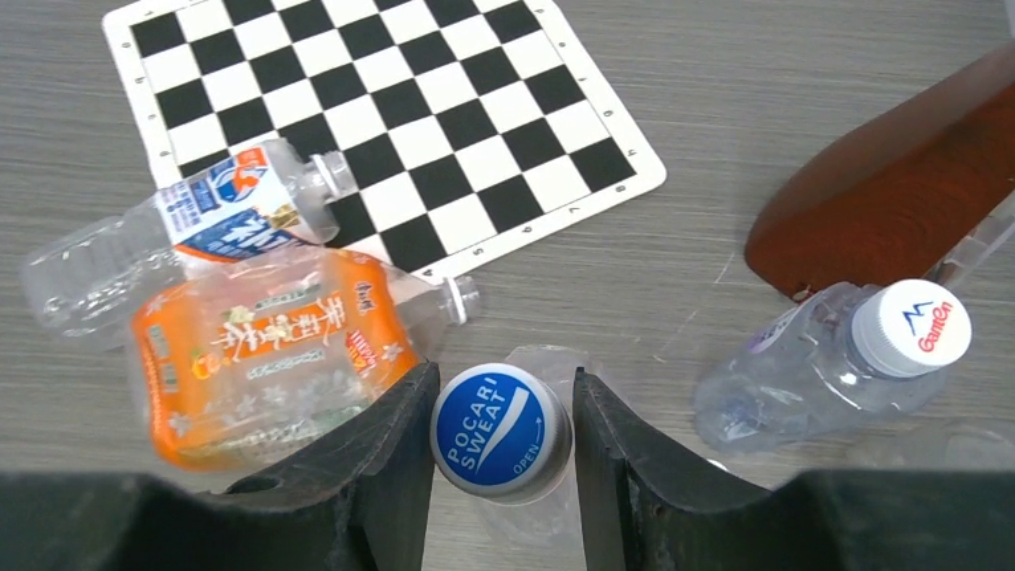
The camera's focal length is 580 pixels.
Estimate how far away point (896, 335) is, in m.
0.190
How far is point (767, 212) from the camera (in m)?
0.380
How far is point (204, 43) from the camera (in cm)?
45.0
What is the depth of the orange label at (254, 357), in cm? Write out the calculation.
Physical span ≈ 13.3 cm
Endpoints: (147, 399), (393, 304)
Span in pixels = √((393 − 147)² + (399 − 304)²) = 264 px
Depth = focal length × physical span ÷ span in pixels = 580 × 13.3 ÷ 264 = 29.2 cm
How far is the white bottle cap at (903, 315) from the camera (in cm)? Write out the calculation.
Physical span ≈ 3.1 cm
Endpoints: (889, 286), (931, 370)
Span in pixels = √((931 − 889)² + (370 − 286)²) = 94 px
Depth = focal length × physical span ÷ span in pixels = 580 × 3.1 ÷ 94 = 19.1 cm
